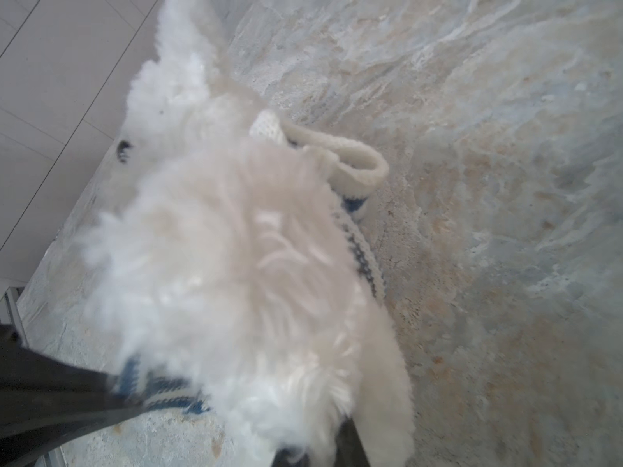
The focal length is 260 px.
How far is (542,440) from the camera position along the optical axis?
114mm

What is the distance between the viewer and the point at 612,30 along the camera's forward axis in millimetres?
171

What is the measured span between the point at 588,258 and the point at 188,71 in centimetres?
21.0

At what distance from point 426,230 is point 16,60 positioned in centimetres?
72.5

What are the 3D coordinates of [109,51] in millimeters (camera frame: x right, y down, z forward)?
(-417, -350, 572)

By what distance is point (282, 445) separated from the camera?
6.3cm

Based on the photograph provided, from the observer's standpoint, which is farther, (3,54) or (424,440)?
(3,54)

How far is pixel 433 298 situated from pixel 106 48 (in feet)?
2.465

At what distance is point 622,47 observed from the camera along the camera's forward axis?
165mm

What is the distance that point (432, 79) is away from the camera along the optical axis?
22.3 cm

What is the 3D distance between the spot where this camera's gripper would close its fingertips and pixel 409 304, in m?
0.098

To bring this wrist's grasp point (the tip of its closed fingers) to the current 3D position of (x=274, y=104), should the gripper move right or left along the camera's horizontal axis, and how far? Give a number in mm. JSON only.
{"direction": "left", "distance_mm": 44}

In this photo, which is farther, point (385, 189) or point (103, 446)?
point (103, 446)

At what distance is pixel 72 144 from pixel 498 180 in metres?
0.738

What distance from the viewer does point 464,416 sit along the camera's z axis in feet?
0.427

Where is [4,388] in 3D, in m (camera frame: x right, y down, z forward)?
(-0.116, 0.055, 0.096)

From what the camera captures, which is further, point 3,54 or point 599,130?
point 3,54

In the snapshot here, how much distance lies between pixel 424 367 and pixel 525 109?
170mm

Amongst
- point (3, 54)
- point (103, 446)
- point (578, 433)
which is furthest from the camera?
point (3, 54)

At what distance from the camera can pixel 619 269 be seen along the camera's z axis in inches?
4.95

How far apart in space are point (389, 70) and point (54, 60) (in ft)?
2.081

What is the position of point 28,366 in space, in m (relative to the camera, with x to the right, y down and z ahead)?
(-0.114, 0.050, 0.103)

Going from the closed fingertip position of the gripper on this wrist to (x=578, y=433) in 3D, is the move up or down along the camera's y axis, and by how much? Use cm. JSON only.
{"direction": "down", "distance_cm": 2.6}

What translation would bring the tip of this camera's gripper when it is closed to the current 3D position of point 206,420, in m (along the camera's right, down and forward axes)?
(-0.084, 0.084, 0.112)

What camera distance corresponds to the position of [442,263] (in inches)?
6.46

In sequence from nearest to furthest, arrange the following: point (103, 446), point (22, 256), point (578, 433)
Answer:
point (578, 433) → point (103, 446) → point (22, 256)

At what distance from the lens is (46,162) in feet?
1.758
